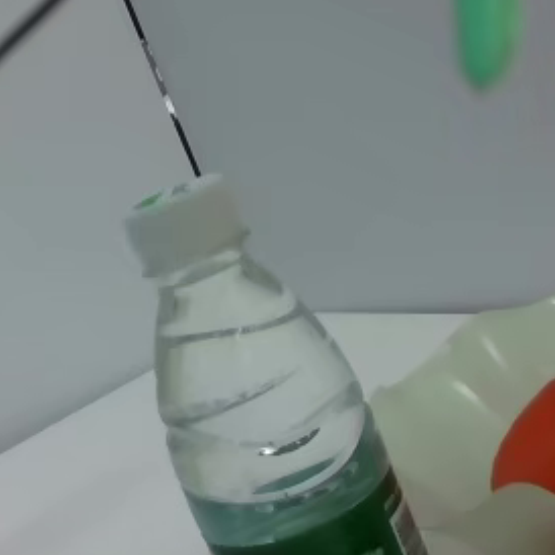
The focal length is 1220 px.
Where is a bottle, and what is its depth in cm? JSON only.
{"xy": [286, 525], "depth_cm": 33.3}
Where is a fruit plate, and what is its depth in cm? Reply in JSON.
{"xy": [499, 367], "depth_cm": 50.8}
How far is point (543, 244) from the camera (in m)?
0.671
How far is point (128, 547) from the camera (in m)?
0.596
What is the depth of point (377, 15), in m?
0.700
